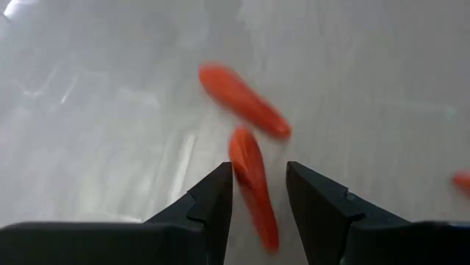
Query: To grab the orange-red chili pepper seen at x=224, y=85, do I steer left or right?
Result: left
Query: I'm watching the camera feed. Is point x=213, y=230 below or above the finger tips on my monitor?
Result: below
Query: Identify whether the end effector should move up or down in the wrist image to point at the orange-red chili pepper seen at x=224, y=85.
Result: up
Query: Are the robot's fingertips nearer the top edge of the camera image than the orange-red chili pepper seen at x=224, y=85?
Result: no
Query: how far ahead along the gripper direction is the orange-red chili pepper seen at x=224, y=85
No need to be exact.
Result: 38mm
